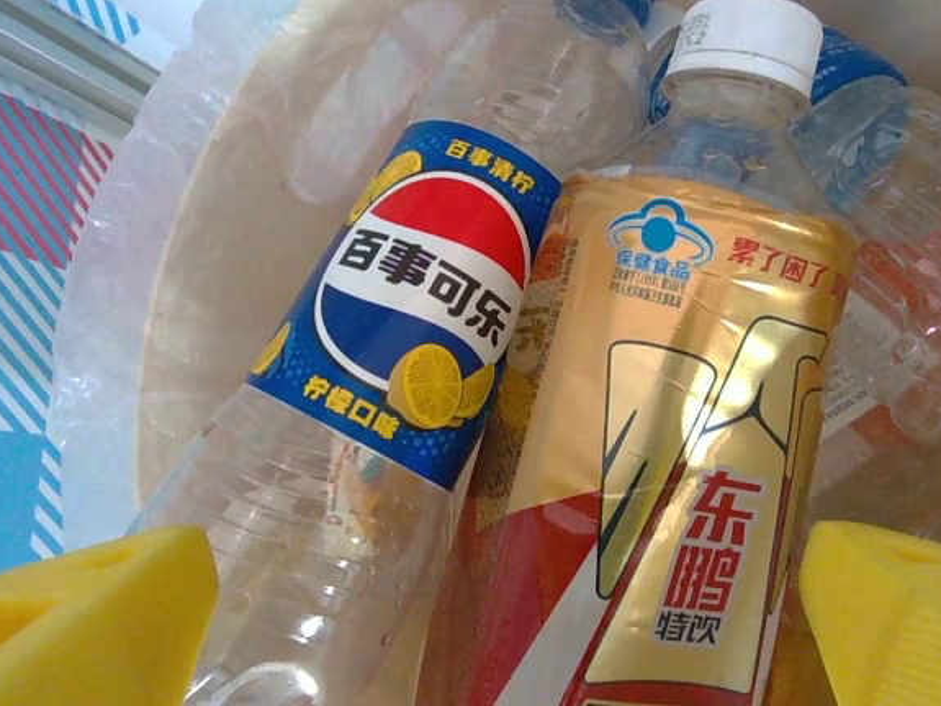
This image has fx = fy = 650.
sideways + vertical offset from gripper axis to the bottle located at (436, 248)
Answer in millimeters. 15mm to the left and 25mm up in the gripper's frame.
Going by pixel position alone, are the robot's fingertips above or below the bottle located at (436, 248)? The robot's fingertips appear below the bottle located at (436, 248) in the picture.
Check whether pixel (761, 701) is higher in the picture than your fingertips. No.
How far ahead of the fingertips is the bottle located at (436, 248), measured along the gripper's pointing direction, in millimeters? The bottle located at (436, 248): 62mm.
